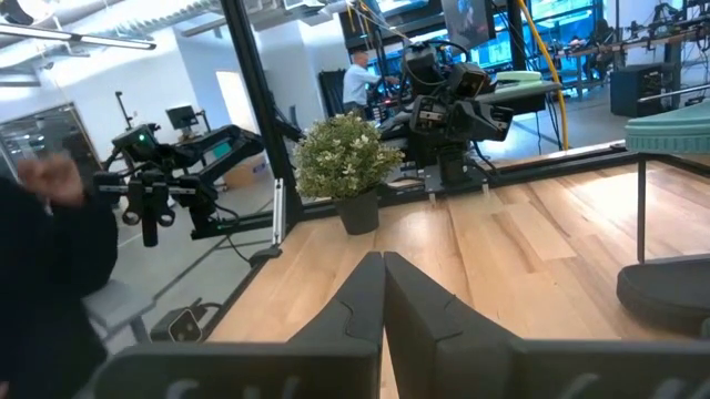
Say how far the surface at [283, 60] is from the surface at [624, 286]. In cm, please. About 476.3 cm apart.
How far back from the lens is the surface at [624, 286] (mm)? It's roughly 334 mm from the lens.
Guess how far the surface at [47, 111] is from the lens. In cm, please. 424.5 cm.
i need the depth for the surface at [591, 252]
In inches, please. The depth is 17.2 in.
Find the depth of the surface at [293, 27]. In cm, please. The surface at [293, 27] sits about 449.1 cm away.
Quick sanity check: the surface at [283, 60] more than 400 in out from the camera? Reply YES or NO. NO.
